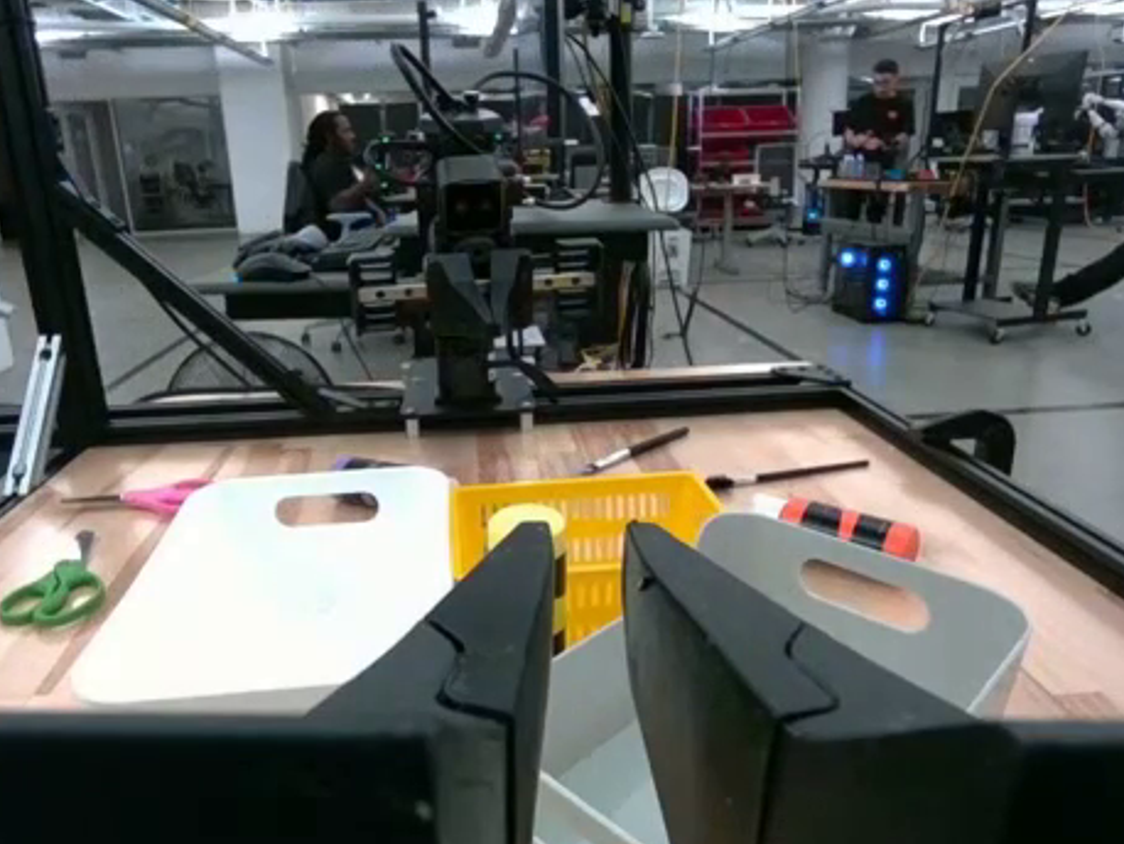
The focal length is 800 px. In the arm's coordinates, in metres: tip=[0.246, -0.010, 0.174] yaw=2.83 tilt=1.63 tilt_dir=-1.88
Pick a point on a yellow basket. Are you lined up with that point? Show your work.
Yellow basket: at (668, 499)
Spot straight below the gripper: below the image
Offset right in the image ≈ 0.081 m
Offset up in the image ≈ 0.362 m
Image right, in the arm's axes = (cos(yaw), sin(yaw)) = (cos(2.83), sin(2.83)) = (-0.952, 0.307)
Image up, in the arm's axes = (-sin(yaw), cos(yaw)) = (-0.307, -0.952)
Move = offset right × image right + offset up × image up = 0.081 × (-0.952, 0.307) + 0.362 × (-0.307, -0.952) = (-0.188, -0.320) m
Goal = tip + move = (0.246, -0.010) + (-0.188, -0.320) = (0.058, -0.330) m
Length of the move = √((-0.188)² + (-0.320)²) = 0.371 m
Lined up (within 0.02 m)? 0.371 ≥ 0.02, so no
